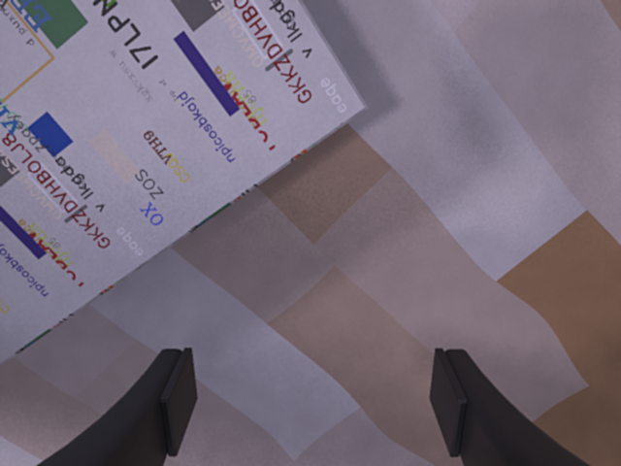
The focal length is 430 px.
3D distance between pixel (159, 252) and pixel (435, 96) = 0.105 meters.
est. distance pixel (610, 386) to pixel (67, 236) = 0.223 meters.
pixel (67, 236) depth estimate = 0.117 meters.
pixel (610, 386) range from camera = 0.191 meters.
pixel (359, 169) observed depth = 0.157 meters.
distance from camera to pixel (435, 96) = 0.149 meters.
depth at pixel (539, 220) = 0.164 meters.
